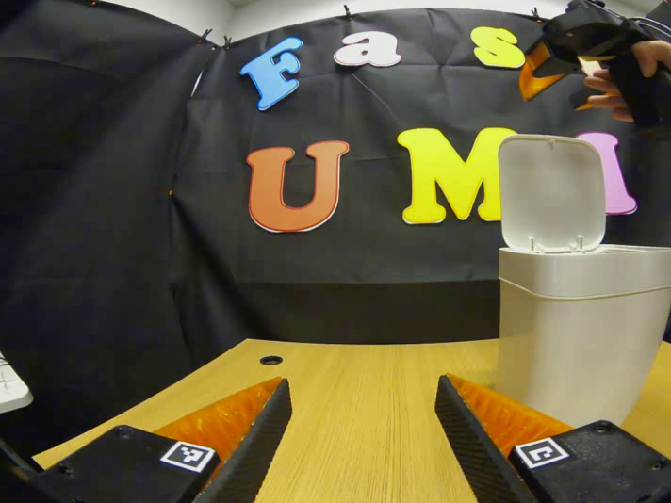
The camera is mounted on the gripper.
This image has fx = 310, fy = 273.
How far is the garbage bin at pixel (584, 328) from the wooden desk at pixel (369, 384) (m)? Just the number. 0.367
For this image, is the camera closer to the wooden desk at pixel (369, 384) or not, when compared with the garbage bin at pixel (584, 328)? Reply YES or NO. NO
distance camera the surface at (319, 389)
I need it in m. Just the number. 0.456
distance from the surface at (549, 297) to the surface at (220, 235) (m)? Just the number. 0.750
How far away from the viewer does the surface at (220, 235) sit (m)? Just the number. 0.767
How far into the scene is the surface at (549, 297), counting from the camera (m)? Just the number. 0.209
What's the range from the camera to the surface at (159, 418) (m)? Just the number. 0.323
